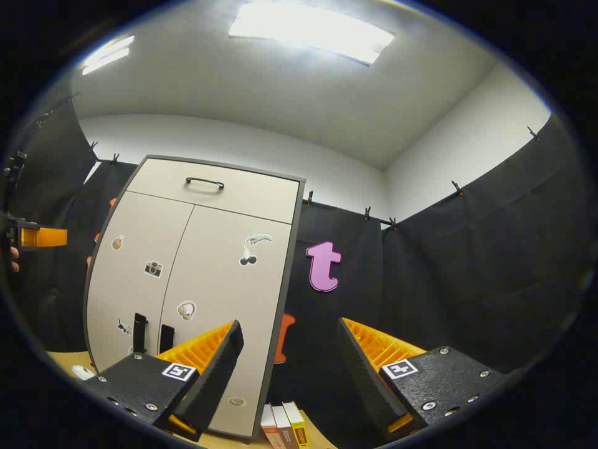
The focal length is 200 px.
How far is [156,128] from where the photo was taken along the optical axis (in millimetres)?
1528

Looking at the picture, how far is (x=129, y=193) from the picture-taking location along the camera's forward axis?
1.371 feet

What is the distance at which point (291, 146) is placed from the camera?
7.024 feet

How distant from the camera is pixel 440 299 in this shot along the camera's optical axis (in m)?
0.549

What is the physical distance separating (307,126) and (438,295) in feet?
7.352

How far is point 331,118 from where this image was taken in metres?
1.925

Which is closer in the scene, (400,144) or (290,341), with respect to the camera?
(290,341)

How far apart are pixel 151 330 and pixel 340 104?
2311 mm

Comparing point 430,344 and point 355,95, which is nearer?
point 430,344

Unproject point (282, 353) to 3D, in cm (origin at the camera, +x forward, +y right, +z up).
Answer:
(60.9, -5.5, -55.2)

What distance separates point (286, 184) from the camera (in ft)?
1.838

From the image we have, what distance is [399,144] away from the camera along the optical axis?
2073mm

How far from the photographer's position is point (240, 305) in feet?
1.220

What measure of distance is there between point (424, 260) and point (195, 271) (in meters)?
0.843

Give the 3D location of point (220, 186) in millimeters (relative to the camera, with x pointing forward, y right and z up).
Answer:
(499, -208, 118)

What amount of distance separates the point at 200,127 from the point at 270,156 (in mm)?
892

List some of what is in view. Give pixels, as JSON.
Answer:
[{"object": "wooden floor", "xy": [69, 360]}]
